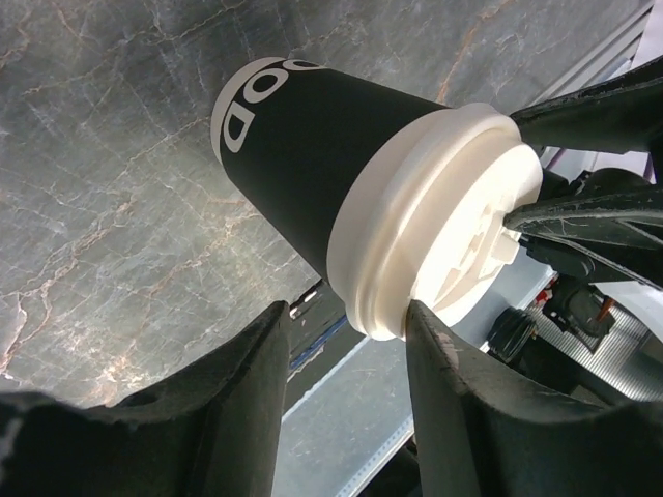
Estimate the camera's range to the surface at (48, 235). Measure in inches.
Somewhere near 7.0 inches.
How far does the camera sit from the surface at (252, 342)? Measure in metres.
Depth: 0.103 metres.
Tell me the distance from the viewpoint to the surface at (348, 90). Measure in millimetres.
Close to 159 millimetres.
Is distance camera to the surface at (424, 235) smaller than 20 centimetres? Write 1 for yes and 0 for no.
1
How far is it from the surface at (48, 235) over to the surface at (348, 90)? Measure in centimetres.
Somewhere around 12.7 centimetres.
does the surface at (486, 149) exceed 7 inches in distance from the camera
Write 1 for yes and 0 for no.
0
